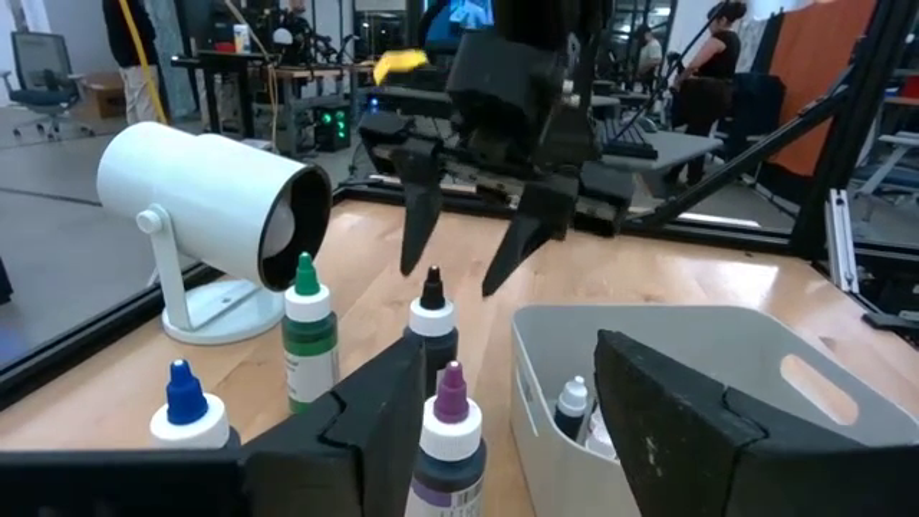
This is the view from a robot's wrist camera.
Is nudging the white cap near column 572, row 399 to the right in the camera frame the way to close the gap between it and the gripper?
A: yes
B: no
B
If the white cap near column 572, row 399 and the small blue-capped bottle near column 190, row 424 swapped places, would the white cap near column 572, row 399 end up farther from the camera than it is now?
A: yes
B: no
B
To focus on the purple-capped bottle near column 445, row 493 instead of the blue bottle near column 432, row 322, should a photographer set the lens farther or nearer?
A: farther
B: nearer
B
In a horizontally flipped copy of this image, which side of the blue bottle near column 432, row 322 would the white cap near column 572, row 399 be on, right or left?
A: left
B: right
A
If a detector's box slid from the small blue-capped bottle near column 190, row 424 onto the blue bottle near column 432, row 322 by mistake, did it slide right or left?
A: left
B: right
B
